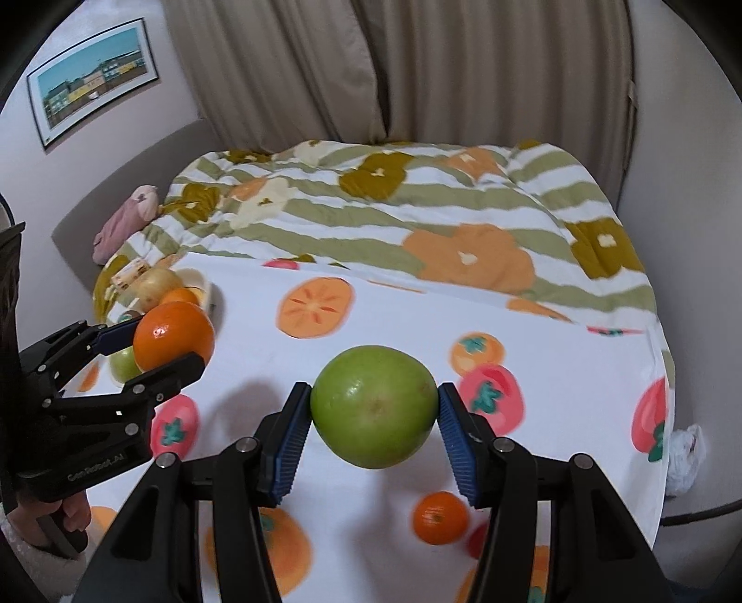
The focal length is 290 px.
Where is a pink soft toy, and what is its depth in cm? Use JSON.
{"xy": [140, 208], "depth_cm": 78.2}
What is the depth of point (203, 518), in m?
0.165
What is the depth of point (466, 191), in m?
0.638
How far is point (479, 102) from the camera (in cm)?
81.9
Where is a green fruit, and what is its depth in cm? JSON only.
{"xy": [374, 398], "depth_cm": 9.6}
